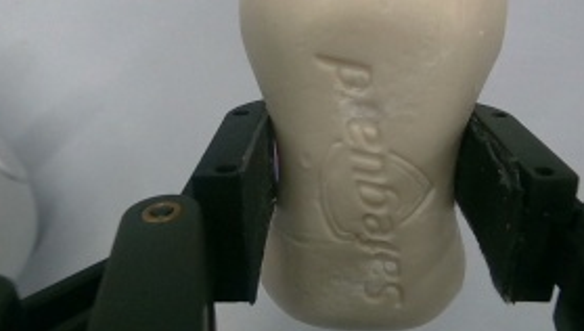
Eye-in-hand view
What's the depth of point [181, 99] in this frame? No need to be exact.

22 cm.

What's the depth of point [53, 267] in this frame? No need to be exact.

20 cm.

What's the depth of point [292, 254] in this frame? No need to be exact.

10 cm.

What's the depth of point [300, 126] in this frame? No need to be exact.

9 cm.

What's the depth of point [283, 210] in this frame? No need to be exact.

10 cm.

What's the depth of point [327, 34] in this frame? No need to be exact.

8 cm.

